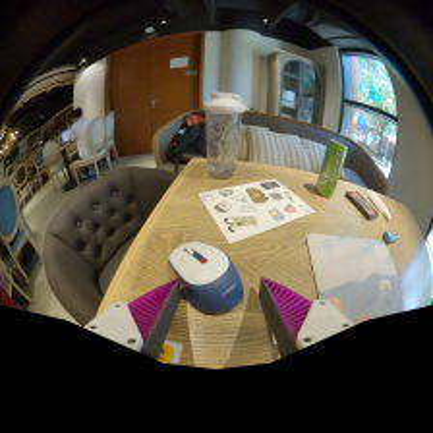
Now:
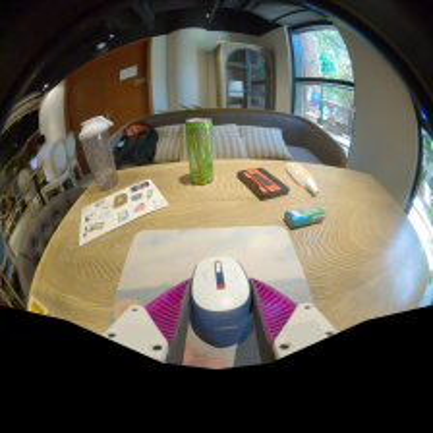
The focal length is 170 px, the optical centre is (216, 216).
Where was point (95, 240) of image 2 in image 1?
[254, 239]
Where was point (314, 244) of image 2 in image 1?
[395, 255]
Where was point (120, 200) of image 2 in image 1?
[257, 195]
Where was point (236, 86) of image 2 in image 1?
[289, 96]
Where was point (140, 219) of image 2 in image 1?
[298, 221]
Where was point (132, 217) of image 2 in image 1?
[289, 218]
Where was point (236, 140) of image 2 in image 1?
[302, 152]
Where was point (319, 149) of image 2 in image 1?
[366, 175]
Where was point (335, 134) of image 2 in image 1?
[377, 162]
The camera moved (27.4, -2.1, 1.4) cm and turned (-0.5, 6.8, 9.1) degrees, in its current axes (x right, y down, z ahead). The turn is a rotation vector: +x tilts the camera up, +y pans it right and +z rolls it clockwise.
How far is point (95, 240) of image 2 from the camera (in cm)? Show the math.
Match in image 1: (254, 239)
Lens distortion: too large to triangulate
Depth by eye ≈ 26.5 cm
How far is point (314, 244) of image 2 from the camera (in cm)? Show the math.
Match in image 1: (395, 255)
Lens distortion: too large to triangulate
Depth by eye ≈ 24.9 cm
